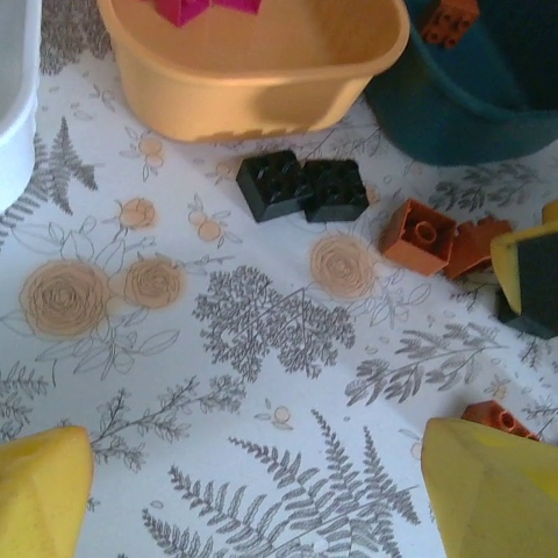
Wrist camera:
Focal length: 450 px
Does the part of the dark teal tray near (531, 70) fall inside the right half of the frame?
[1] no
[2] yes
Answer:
[2]
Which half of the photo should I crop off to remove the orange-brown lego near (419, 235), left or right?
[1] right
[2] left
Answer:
[1]
